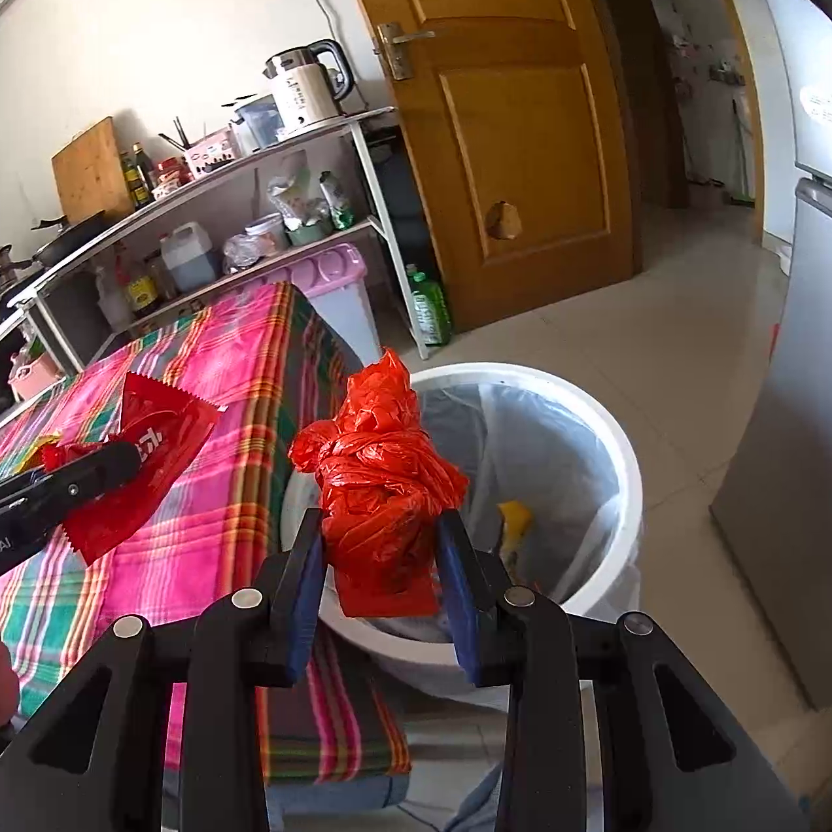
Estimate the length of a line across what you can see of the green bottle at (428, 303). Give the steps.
Real size ≈ 23.1 cm
Edge pixels: (419, 271), (441, 345)
Apparent size = √((441 - 419)² + (345 - 271)²) = 77 px
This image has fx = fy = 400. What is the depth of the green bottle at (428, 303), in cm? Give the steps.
Distance from the camera = focal length × real size / apparent size = 400 × 23.1 / 77 = 120.0 cm
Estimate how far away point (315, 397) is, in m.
0.438
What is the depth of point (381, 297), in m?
1.439
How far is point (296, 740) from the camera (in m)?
0.145
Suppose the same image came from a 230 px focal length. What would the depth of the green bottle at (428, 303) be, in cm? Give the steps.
Distance from the camera = focal length × real size / apparent size = 230 × 23.1 / 77 = 69.0 cm
